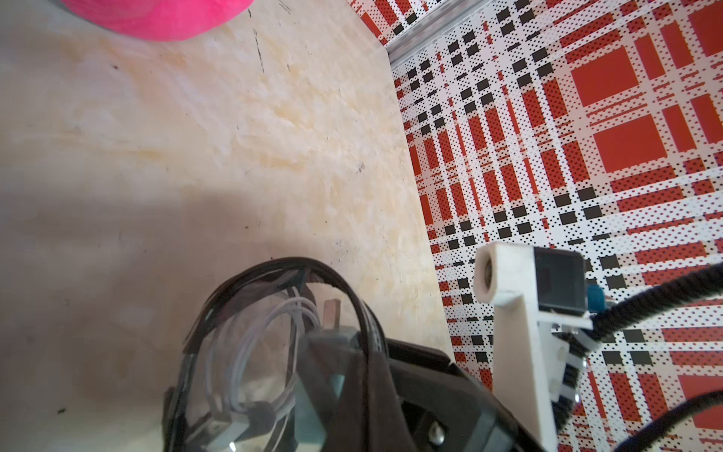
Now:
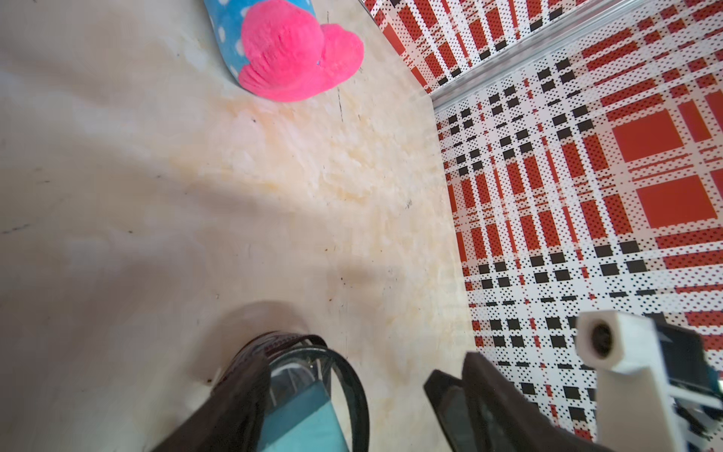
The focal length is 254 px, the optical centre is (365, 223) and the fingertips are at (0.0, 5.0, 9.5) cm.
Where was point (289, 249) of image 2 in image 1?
[189, 230]
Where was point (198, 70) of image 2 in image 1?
out of view
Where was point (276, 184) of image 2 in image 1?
[160, 150]
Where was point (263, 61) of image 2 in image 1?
out of view
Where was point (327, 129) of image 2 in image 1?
[240, 81]
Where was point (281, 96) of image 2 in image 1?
[147, 30]
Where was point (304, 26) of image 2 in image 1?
out of view
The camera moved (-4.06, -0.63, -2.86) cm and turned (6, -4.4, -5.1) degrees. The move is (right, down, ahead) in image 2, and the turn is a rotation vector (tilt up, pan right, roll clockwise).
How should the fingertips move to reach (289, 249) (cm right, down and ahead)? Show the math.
Same point in image 1: (189, 230)
Lens distortion: small
Without the rotation = (189, 230) rotated by (-6, 4.4, 5.1) degrees = (215, 242)
Disparity in x = 215 − 289 = -74 px
Pixels from centre = 215 − 365 = -150 px
Depth = (focal length × move right − pixels from centre × move ahead) / disparity = (254 × (-4.06) − (-150) × (-2.86)) / (-74) = (-1031.24 − 429) / (-74) = -1460.24 / (-74) = 19.7 cm
Right of the camera ≈ -5.8 cm
Down from the camera ≈ 1.9 cm
From the fingertips = (right, down, depth) − fingertips = (-5.8, 1.9, 19.7) − (0.0, 5.0, 9.5) = (-5.8, -3.1, 10.2) cm
Would the fingertips close on that exact spot? no
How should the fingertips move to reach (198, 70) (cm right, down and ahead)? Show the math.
Same point in image 1: out of view, so can't triangulate
Depth by eye ≈ 16.9 cm
Right of the camera ≈ -11.1 cm
Down from the camera ≈ -9.5 cm
From the fingertips = (right, down, depth) − fingertips = (-11.1, -9.5, 16.9) − (0.0, 5.0, 9.5) = (-11.1, -14.5, 7.4) cm
Would the fingertips close on that exact spot? no
